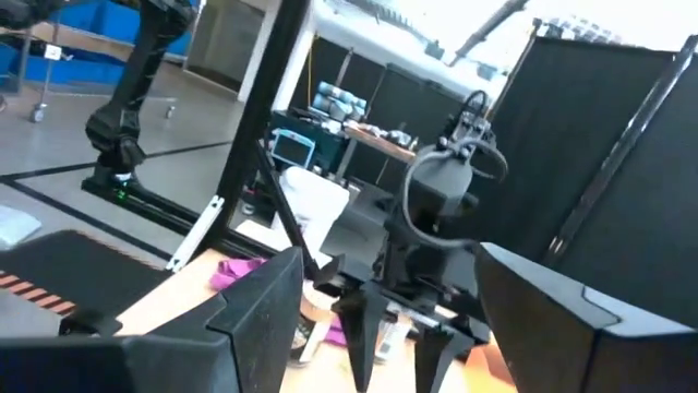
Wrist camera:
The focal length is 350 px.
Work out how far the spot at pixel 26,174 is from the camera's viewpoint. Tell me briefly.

2058 mm, roughly.

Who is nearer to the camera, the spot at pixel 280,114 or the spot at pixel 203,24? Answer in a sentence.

The spot at pixel 280,114 is nearer.

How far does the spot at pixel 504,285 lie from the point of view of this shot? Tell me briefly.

Close to 85 mm.

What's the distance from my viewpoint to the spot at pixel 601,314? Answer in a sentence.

It's 64 mm away.

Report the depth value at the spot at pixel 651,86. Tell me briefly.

Estimated at 1115 mm.

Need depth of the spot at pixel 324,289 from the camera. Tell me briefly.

About 331 mm.

